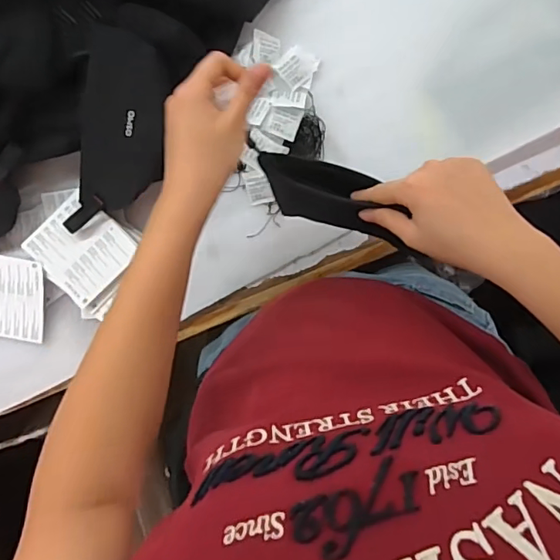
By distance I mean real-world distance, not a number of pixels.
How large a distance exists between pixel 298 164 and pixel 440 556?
1.037ft

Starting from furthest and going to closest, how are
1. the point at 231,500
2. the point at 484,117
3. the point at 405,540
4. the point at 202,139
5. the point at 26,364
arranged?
the point at 26,364 → the point at 484,117 → the point at 202,139 → the point at 231,500 → the point at 405,540

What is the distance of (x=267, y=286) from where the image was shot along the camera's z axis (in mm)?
603

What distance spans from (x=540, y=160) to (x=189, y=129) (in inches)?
16.92

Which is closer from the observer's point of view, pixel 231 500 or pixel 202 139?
pixel 231 500

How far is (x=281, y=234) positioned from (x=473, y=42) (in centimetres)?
34.0

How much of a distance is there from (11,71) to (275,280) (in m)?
0.351

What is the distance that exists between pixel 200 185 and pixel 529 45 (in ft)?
1.456

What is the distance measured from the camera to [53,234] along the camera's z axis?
57.2 cm

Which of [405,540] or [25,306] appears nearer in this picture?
[405,540]

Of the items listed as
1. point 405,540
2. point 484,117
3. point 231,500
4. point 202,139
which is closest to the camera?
point 405,540

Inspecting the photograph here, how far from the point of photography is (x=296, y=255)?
1.952 ft

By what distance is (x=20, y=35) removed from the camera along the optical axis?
48.8 centimetres

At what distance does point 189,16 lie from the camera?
1.653 ft

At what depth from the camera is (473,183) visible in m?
0.352

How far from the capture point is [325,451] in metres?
0.256

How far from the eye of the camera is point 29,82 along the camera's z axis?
0.496 meters

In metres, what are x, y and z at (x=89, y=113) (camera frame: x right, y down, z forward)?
(-0.197, -0.176, 0.511)

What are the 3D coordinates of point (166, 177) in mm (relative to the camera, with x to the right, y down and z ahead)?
(-86, -82, 384)

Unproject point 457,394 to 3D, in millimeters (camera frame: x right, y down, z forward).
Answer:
(101, 62, 286)

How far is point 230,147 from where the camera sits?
0.375 m

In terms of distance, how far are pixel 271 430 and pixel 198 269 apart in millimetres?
335

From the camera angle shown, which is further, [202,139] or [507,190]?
[507,190]
